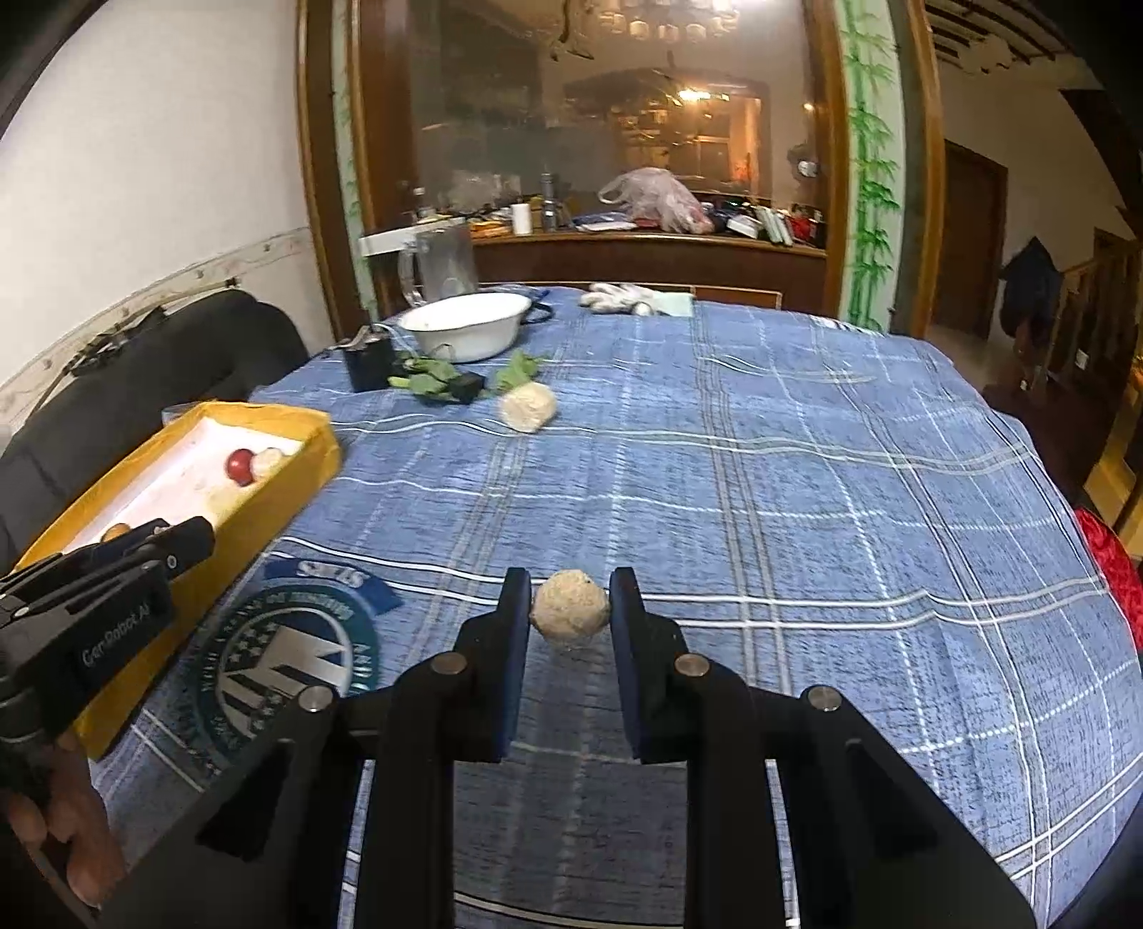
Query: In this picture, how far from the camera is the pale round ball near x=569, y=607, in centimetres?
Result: 11 cm
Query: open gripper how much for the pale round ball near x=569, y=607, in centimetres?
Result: 2 cm
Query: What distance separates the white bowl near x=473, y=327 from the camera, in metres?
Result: 0.43 m
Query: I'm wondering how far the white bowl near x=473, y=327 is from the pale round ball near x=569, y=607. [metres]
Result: 0.38 m
